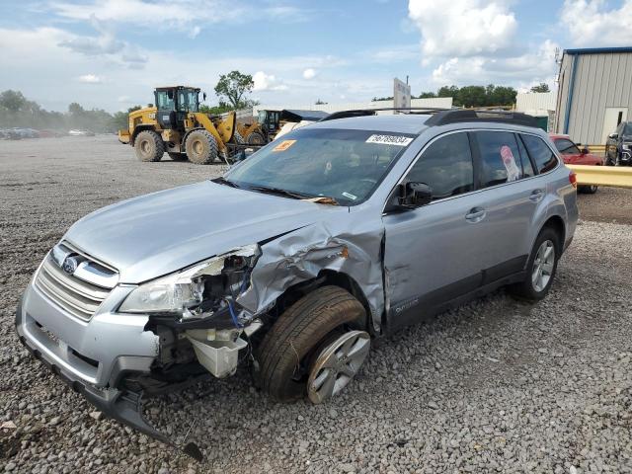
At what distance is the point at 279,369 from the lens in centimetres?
261

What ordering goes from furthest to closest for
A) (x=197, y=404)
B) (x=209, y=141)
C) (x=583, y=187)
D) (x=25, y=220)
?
1. (x=209, y=141)
2. (x=583, y=187)
3. (x=25, y=220)
4. (x=197, y=404)

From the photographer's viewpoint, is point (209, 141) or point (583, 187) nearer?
point (583, 187)

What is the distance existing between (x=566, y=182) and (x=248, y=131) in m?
18.0

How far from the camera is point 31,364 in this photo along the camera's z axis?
3.28 metres

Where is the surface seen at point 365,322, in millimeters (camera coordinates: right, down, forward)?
(306, 524, 3049)

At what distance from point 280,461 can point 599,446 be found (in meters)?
1.69

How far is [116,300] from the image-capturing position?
2312 mm

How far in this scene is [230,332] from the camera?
2.39 metres

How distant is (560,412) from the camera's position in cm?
295

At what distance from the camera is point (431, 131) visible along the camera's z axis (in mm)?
3539

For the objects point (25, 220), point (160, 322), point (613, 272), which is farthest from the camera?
point (25, 220)

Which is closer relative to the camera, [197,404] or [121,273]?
[121,273]

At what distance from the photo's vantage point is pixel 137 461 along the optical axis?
2.46m

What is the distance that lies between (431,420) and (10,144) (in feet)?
150

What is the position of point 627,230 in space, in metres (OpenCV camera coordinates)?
(4.96, -0.10, 7.91)

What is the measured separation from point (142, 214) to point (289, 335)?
47.0 inches

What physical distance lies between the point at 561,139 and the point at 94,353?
11.9m

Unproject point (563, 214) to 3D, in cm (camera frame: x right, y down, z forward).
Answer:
(237, -21, 476)

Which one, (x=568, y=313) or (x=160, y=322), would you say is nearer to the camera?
(x=160, y=322)

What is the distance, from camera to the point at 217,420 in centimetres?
281

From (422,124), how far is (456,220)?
29.4 inches

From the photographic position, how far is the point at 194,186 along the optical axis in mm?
3877
